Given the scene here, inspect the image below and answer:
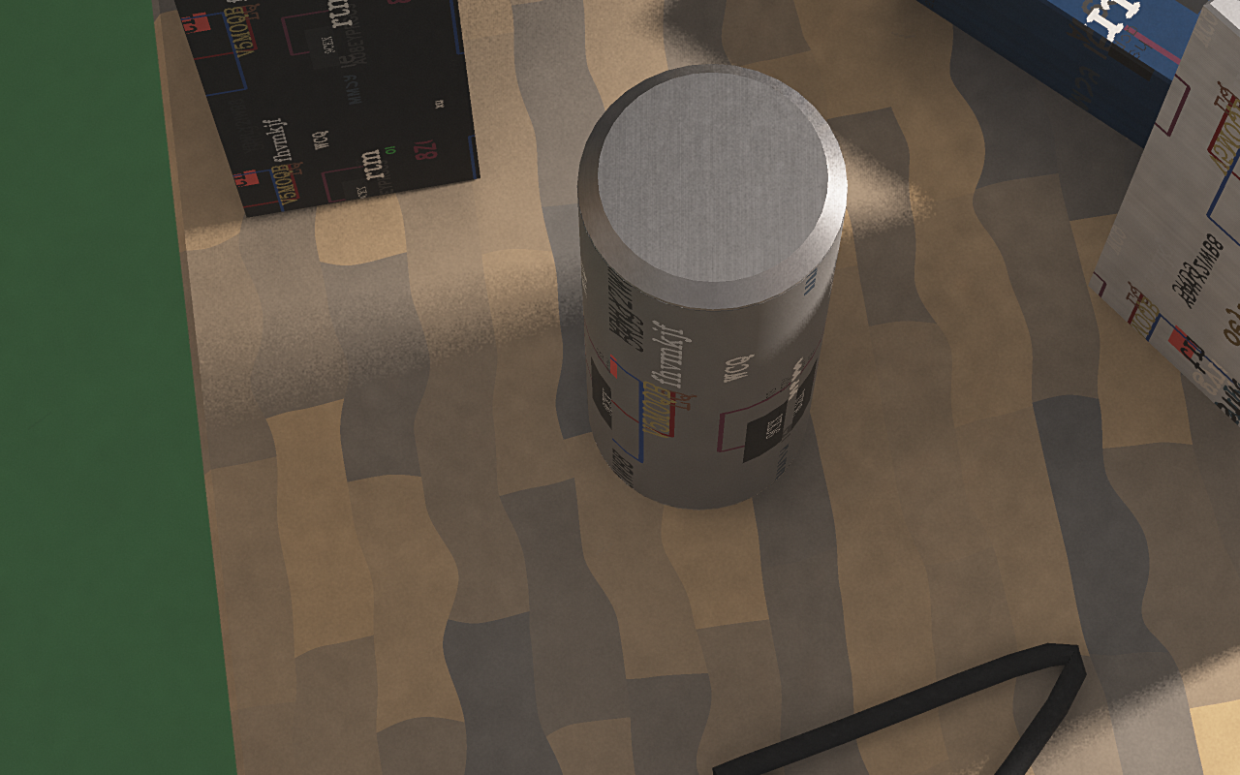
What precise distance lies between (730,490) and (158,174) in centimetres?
112.5

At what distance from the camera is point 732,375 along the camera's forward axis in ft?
1.794

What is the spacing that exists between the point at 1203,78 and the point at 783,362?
0.339 feet

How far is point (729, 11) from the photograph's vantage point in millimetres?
682

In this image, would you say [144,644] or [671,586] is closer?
[671,586]

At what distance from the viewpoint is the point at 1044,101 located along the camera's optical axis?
2.205 feet

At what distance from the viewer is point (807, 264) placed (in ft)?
1.687

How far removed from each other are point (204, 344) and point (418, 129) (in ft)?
0.249

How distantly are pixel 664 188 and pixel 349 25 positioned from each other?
0.333 feet

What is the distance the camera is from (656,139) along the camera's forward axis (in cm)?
52.1

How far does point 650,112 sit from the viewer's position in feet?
1.715

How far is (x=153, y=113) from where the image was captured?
1702mm

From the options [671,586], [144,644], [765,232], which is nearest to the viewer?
[765,232]

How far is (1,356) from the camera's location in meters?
1.644

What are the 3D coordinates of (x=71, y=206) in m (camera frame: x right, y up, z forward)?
(-0.347, 0.114, 1.679)

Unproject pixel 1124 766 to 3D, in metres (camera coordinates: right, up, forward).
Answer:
(0.116, -0.087, 0.612)

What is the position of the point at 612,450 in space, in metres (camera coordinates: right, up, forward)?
(-0.002, -0.015, 0.619)

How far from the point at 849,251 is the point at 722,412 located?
0.105 metres

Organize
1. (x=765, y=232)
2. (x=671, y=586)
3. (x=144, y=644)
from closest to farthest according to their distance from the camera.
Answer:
1. (x=765, y=232)
2. (x=671, y=586)
3. (x=144, y=644)

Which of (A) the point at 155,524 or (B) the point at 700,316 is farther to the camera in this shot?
(A) the point at 155,524

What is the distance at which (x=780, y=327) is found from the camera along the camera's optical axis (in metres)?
0.532

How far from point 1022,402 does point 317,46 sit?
191 mm

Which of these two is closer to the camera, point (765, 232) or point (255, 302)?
point (765, 232)
